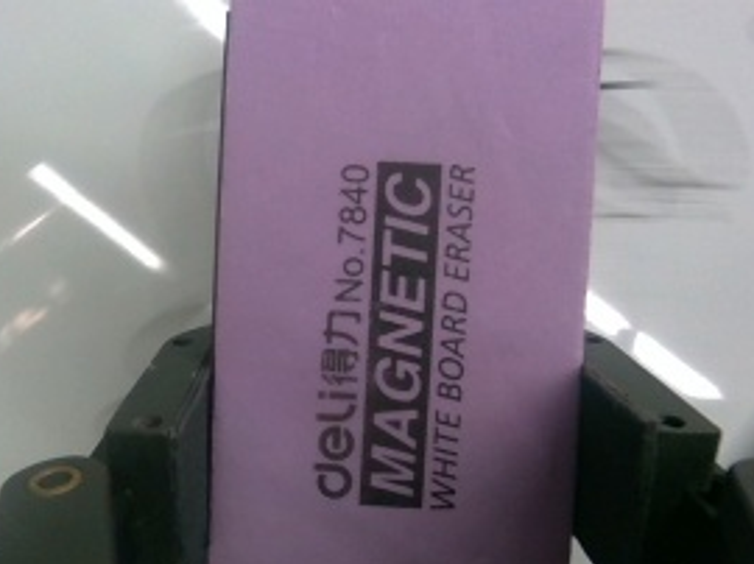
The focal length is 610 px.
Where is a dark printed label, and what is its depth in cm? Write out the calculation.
Position in the image: (395, 339)
Edges: (384, 506), (403, 163)
Size in pixels = sqrt((403 - 384)**2 + (506 - 163)**2) = 344 px
Real size ~ 4.8 cm
Depth = focal length * real size / size in pixels = 610 * 4.8 / 344 = 8.5 cm
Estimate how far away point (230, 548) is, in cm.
8.8
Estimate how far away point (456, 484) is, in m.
0.086
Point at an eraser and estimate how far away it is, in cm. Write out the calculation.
Position in the image: (411, 107)
Edges: (217, 327), (583, 342)
Size in pixels = sqrt((583 - 217)**2 + (342 - 327)**2) = 366 px
Real size ~ 5.1 cm
Depth = focal length * real size / size in pixels = 610 * 5.1 / 366 = 8.5 cm
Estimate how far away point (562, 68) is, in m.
0.082
